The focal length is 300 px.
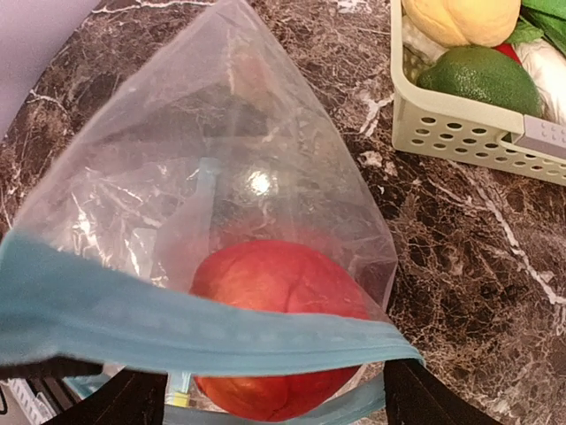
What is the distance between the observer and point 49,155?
29.3 cm

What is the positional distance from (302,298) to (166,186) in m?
0.175

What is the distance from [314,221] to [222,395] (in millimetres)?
134

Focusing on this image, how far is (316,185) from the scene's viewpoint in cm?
20.2

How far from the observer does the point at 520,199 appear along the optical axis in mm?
165

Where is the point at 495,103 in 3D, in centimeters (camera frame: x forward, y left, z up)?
(12.2, -11.6, 5.7)

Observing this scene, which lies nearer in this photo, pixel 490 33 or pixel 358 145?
pixel 490 33

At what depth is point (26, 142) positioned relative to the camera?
31.7 cm

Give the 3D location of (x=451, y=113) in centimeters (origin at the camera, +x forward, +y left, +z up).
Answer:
(10.9, -7.5, 4.2)

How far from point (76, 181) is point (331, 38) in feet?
0.899

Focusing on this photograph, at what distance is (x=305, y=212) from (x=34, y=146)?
36.5cm

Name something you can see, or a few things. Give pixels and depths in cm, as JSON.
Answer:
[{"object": "red apple", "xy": [276, 282], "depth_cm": 9.3}]

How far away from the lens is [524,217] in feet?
0.530

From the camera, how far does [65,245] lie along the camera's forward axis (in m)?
0.244

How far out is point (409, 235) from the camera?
182 mm

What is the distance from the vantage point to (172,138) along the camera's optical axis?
0.785 ft

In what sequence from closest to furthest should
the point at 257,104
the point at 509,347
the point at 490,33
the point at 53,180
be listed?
the point at 490,33, the point at 509,347, the point at 257,104, the point at 53,180

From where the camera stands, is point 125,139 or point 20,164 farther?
point 20,164
